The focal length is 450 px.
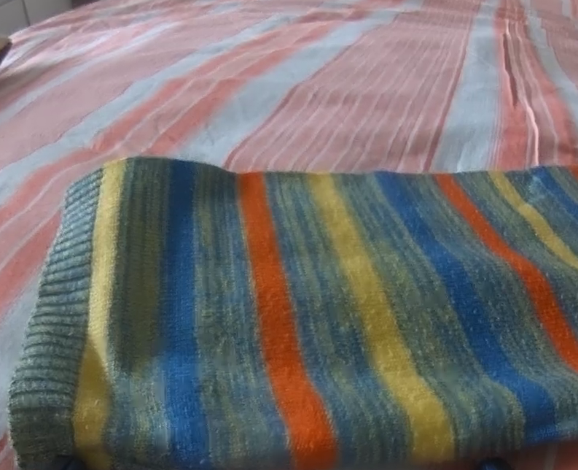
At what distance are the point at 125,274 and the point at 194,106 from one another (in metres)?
0.140

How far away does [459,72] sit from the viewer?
292mm

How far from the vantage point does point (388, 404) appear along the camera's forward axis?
0.297ft

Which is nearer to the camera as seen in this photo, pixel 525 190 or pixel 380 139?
pixel 525 190

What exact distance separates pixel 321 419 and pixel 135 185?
0.103 m

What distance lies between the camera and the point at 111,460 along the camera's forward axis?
8.7 centimetres

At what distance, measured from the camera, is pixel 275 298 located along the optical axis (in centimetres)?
12.4

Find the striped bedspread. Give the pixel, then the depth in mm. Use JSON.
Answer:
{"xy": [211, 93], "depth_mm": 253}

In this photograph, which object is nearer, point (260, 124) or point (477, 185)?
point (477, 185)

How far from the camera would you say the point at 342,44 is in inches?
13.10

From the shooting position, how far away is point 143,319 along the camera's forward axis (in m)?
0.118

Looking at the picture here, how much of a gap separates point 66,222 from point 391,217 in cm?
11.6

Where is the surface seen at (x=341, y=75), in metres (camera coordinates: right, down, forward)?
(0.033, -0.102, 0.272)

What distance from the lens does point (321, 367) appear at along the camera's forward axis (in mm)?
106

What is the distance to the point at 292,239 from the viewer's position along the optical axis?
14.4 cm

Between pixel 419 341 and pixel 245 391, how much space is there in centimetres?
4.6

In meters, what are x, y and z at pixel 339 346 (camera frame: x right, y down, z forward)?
(0.013, 0.028, 0.111)

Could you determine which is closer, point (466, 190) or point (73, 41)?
point (466, 190)
